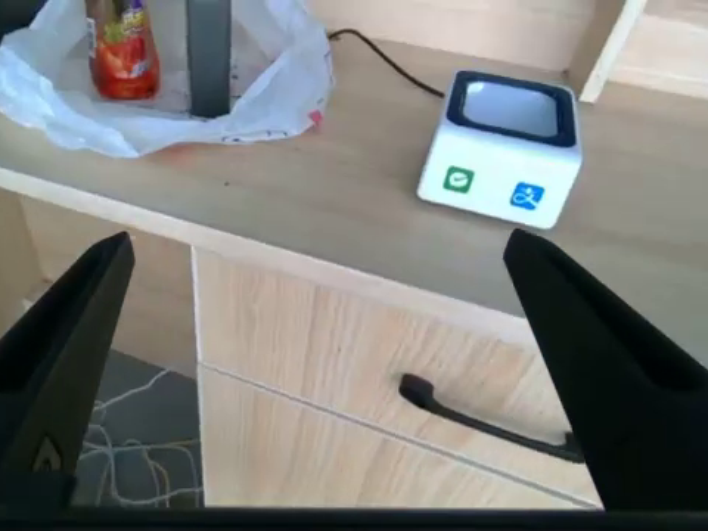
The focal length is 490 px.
[request] Guess how far the pump bottle near (x=210, y=55) is from the lens. (Unit: meters) Roughly is fine. Tell me briefly.
[reply] Maybe 0.39 m.
[request] Report the point-to-point distance between the white barcode scanner and the pump bottle near (x=210, y=55). (Unit: meters) Roughly is fine. Tell me briefly.
[reply] Looks like 0.24 m.
[request] The drawer handle or the tea bottle near (x=121, y=43), farther from camera? Answer in a sentence.
[reply] I think the tea bottle.
[request] For my lab report, what is the width of the white barcode scanner? (Unit: meters) Roughly is fine. Answer in a sentence.
[reply] I'd put it at 0.09 m.
